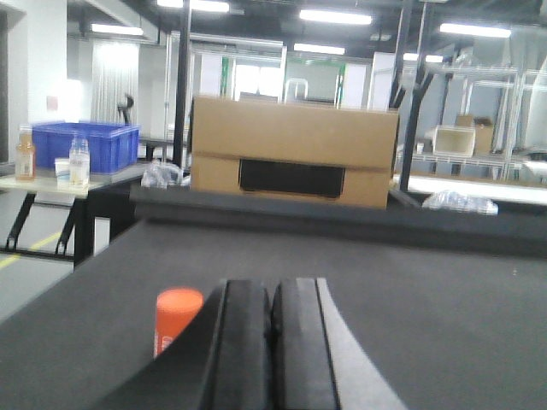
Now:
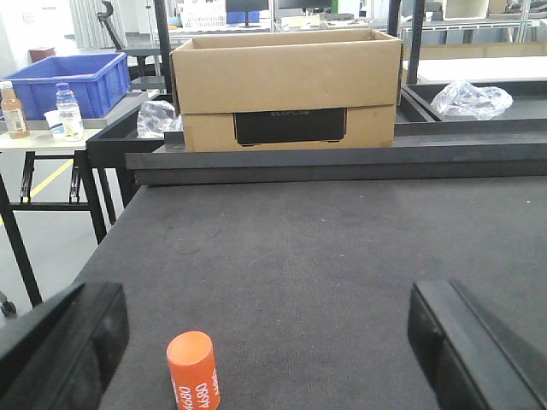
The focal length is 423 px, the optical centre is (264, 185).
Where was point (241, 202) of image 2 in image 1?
[235, 240]
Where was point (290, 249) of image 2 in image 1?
[280, 277]
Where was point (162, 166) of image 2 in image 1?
[164, 199]
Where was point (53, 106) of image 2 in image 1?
[65, 155]
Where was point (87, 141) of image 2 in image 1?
[90, 190]
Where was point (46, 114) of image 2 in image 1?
[56, 161]
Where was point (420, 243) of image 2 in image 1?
[409, 287]
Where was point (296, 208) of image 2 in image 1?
[289, 251]
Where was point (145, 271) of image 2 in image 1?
[133, 276]
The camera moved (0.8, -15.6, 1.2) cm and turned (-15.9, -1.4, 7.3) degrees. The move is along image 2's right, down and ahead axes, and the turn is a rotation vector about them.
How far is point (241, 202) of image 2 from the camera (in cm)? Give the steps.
Same point in image 1: (235, 240)
Lens distortion: small
Corrected for the turn = (235, 240) rotated by (15.9, 1.4, -7.3) degrees = (245, 125)
Disparity in y = 125 - 202 = -77 px
Pixels from centre = 125 - 185 = -60 px
Depth = (focal length * move down - pixels from centre * move ahead) / disparity = (423 * (-15.6) - (-60) * 1.2) / (-77) = (-6598.8 - (-72)) / (-77) = -6526.8 / (-77) = 84.8 cm
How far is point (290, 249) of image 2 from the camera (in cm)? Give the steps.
Same point in image 1: (280, 277)
Lens distortion: small
Corrected for the turn = (280, 277) rotated by (15.9, 1.4, -7.3) degrees = (294, 155)
Disparity in y = 155 - 249 = -94 px
Pixels from centre = 155 - 185 = -30 px
Depth = (focal length * move down - pixels from centre * move ahead) / disparity = (423 * (-15.6) - (-30) * 1.2) / (-94) = (-6598.8 - (-36)) / (-94) = -6562.8 / (-94) = 69.8 cm
